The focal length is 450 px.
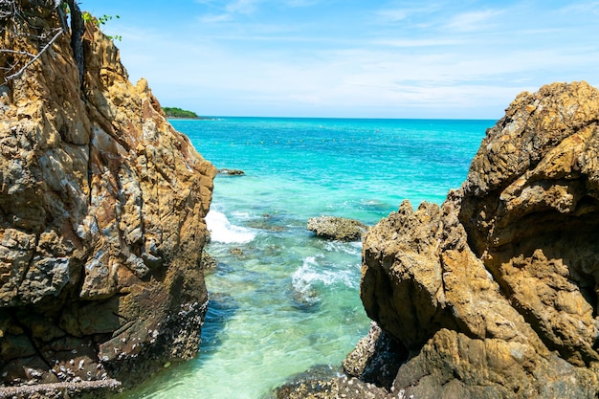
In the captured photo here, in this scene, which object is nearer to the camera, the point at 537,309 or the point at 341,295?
the point at 537,309

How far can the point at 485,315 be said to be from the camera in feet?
19.6

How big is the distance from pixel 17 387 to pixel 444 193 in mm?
29617

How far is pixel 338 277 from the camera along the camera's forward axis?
14562 mm

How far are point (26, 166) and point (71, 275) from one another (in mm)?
1847

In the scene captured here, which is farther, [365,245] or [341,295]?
[341,295]

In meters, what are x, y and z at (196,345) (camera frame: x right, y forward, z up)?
(-2.19, 9.61, -3.11)

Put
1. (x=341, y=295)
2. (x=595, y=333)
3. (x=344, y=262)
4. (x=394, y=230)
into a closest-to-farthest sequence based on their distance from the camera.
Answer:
(x=595, y=333) < (x=394, y=230) < (x=341, y=295) < (x=344, y=262)

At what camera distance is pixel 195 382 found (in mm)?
8727

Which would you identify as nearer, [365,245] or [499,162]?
[499,162]

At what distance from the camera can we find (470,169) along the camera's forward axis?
6.36 m

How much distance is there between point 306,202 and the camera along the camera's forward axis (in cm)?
2723

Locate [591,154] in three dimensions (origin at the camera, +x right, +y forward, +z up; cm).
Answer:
(326, 504, 50)

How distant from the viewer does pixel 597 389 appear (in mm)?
5578

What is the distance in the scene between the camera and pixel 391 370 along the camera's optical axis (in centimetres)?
768

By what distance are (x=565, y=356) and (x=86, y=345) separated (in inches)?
288

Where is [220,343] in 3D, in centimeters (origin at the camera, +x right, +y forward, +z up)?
(-180, 1031, -327)

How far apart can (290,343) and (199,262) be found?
2.83 meters

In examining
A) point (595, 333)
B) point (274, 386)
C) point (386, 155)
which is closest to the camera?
point (595, 333)

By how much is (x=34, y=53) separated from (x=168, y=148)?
298 centimetres

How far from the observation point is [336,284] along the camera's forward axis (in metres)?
13.9

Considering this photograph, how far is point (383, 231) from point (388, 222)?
0.17 meters

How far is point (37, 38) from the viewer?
23.3 ft
